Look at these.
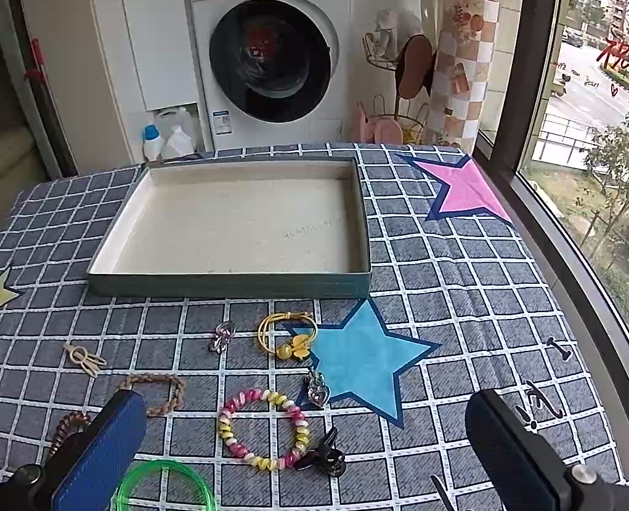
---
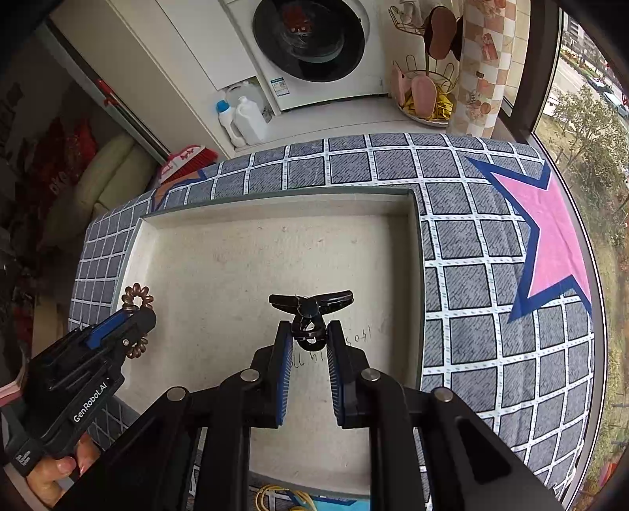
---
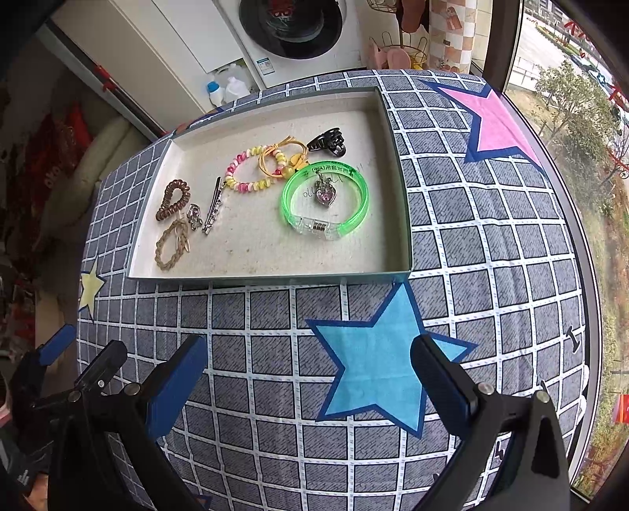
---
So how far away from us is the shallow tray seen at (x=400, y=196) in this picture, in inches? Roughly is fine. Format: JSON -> {"answer_in": 7}
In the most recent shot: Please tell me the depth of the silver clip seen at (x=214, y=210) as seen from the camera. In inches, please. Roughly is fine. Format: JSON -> {"answer_in": 9}
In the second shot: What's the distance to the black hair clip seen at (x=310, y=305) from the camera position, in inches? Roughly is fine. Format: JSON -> {"answer_in": 5}
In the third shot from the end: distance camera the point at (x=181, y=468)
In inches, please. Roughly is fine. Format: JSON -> {"answer_in": 9}
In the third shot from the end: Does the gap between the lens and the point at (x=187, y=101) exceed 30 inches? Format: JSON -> {"answer": true}
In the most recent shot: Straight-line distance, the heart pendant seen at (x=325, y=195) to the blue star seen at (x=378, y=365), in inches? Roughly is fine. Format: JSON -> {"answer_in": 6}
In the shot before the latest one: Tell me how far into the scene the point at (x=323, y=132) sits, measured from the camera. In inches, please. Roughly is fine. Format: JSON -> {"answer_in": 41}
